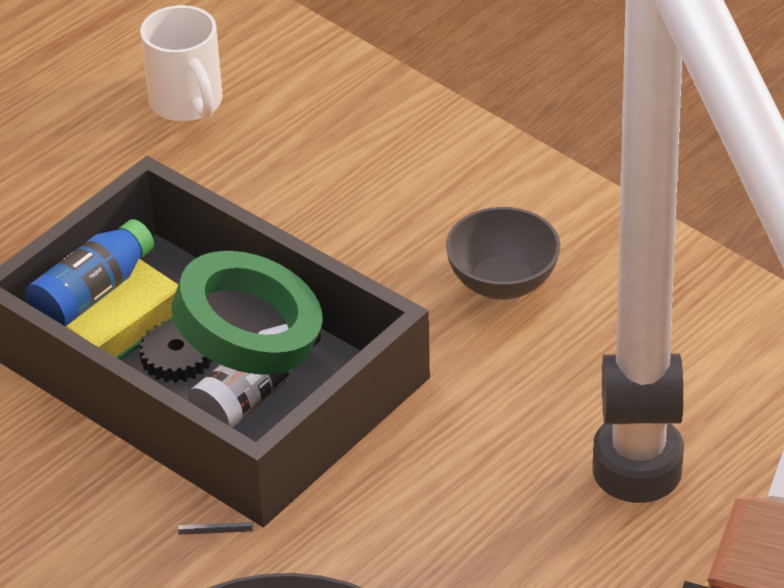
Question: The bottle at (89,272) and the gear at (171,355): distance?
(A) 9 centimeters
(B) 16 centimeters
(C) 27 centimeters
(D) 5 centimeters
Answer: A

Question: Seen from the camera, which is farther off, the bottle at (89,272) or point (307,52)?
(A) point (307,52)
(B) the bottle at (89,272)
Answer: A

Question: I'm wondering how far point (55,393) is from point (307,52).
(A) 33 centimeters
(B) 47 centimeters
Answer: B

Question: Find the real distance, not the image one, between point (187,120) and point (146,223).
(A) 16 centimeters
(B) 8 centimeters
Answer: A

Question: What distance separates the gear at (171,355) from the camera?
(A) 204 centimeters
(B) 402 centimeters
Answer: A

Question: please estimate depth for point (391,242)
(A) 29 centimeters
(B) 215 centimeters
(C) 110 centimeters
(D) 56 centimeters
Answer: B

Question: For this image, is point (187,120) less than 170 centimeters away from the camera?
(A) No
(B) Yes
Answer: A

